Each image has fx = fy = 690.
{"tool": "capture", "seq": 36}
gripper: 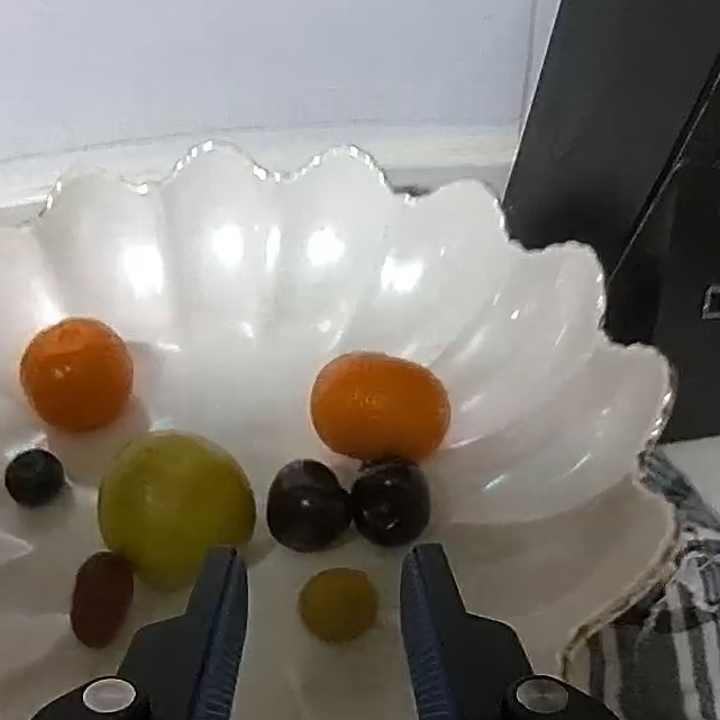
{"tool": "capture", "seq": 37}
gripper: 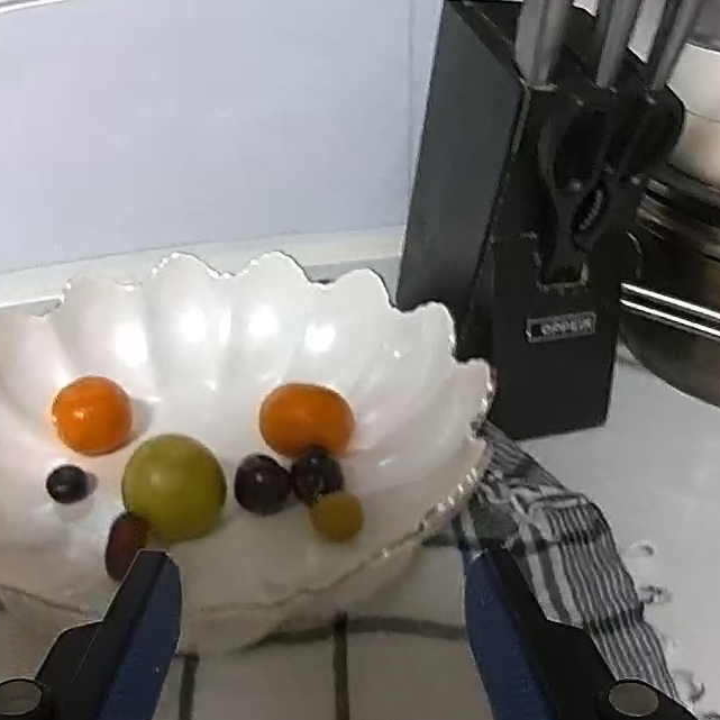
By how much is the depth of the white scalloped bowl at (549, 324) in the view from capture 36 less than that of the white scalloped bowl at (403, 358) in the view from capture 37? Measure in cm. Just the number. 13.5
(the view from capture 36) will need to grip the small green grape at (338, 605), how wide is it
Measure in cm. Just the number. 2.3
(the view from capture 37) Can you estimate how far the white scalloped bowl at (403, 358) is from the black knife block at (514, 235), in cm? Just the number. 9.1
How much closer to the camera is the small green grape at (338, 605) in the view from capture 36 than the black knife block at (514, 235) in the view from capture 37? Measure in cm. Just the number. 14.3
